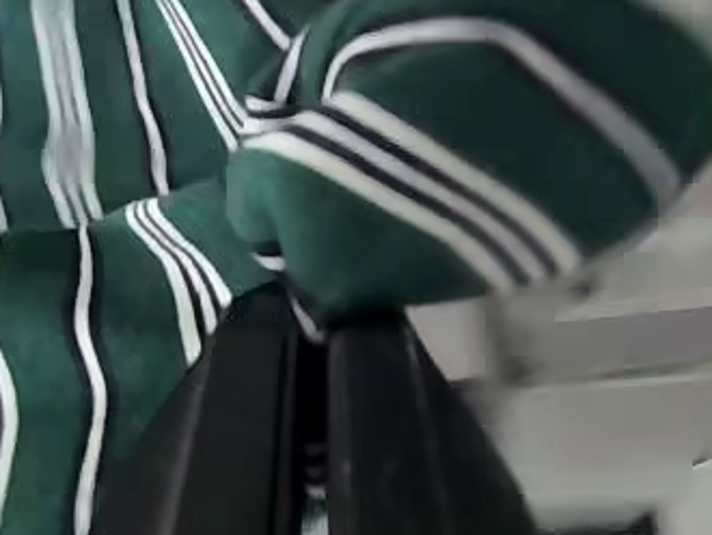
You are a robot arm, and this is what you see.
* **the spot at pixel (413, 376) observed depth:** 0.069 metres.
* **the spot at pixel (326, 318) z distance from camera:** 0.074 metres.
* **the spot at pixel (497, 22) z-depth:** 0.078 metres.
